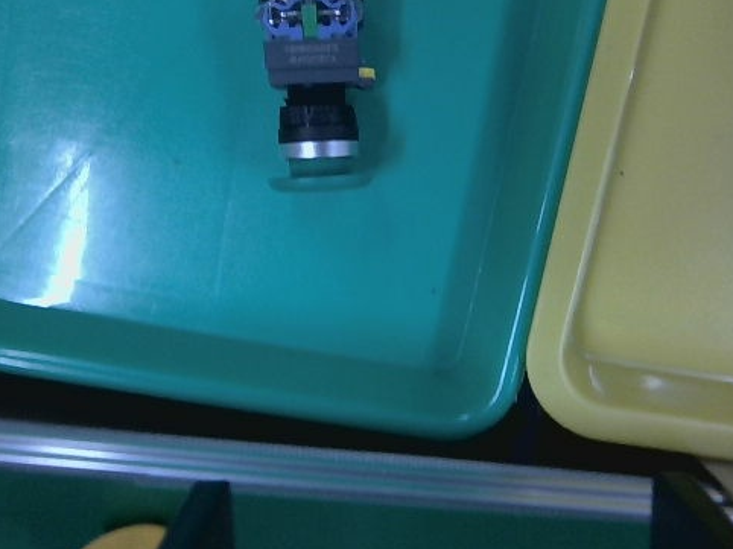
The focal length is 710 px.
In this picture, how far from the camera is the yellow tray located at (701, 329)? Use mm. No need to be exact. Return JSON.
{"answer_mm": 300}
How far into the scene is the green tray located at (99, 231), counting from the camera? Use mm. No need to be exact. Return JSON.
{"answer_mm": 283}
What left-right shift would put the TCP in line with the green tray located at (99, 231)? Use mm. No need to be exact. Return JSON. Positive means right.
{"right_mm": -126}
Need to align with the yellow tray located at (701, 329): what's my horizontal and vertical correction? Use mm. No need to be exact. Return JSON. Count right and up as positive.
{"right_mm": 122, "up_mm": 4}
camera view, up or down, to get the fingers pointed at the green tray located at (99, 231)
Return JSON.
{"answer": "up"}
